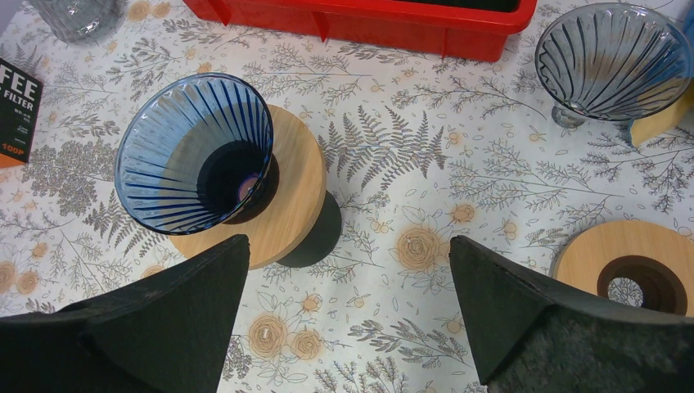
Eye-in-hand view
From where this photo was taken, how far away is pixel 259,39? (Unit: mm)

460 millimeters

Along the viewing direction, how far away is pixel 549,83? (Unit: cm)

30.6 centimeters

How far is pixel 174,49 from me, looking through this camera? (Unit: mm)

485 millimeters

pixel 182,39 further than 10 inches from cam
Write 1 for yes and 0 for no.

1

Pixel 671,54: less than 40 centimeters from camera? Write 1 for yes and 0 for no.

1

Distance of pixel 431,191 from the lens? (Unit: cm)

35.8 centimeters

